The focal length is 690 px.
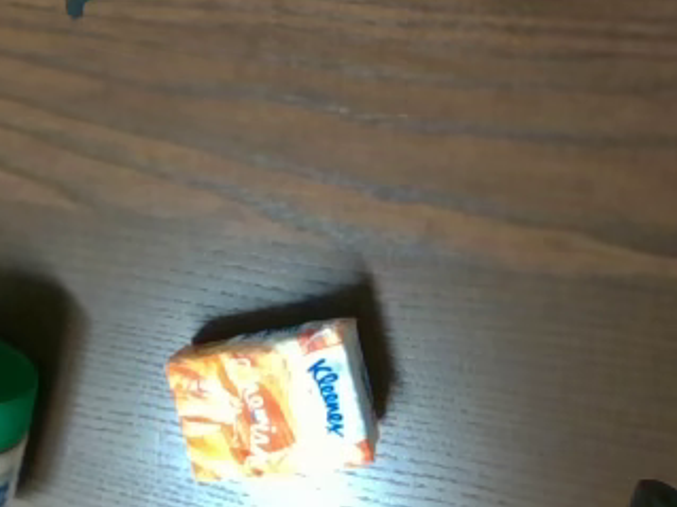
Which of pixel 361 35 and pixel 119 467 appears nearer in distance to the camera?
pixel 361 35

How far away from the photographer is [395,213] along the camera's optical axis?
0.262 meters

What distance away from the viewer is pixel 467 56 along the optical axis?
0.822ft

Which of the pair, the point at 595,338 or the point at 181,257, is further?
the point at 181,257

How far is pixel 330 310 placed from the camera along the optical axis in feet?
0.892

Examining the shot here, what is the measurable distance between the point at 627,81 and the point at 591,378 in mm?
105

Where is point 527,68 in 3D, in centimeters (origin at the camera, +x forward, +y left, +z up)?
(24.8, -6.4, 6.3)

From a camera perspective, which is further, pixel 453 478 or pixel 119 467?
pixel 119 467

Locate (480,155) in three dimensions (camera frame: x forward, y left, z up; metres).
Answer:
(0.255, -0.050, 0.034)

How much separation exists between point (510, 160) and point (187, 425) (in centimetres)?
15.5

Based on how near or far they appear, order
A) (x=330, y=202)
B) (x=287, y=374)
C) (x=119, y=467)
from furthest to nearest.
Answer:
1. (x=119, y=467)
2. (x=330, y=202)
3. (x=287, y=374)

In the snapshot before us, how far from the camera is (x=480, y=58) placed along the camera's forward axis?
250mm

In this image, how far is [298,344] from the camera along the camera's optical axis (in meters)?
0.244

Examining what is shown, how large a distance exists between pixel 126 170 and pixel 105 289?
5.2 cm

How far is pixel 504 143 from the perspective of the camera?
253 mm

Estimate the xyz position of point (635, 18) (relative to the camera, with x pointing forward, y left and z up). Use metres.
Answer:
(0.241, -0.097, 0.077)

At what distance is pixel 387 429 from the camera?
276 millimetres

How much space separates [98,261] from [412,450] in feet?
0.498

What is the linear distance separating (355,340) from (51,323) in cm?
13.8

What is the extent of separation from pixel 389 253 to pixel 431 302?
24 millimetres

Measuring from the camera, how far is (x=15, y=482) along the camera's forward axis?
0.279m

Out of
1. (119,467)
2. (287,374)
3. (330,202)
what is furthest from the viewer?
(119,467)

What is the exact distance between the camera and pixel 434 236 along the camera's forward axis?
0.858 feet
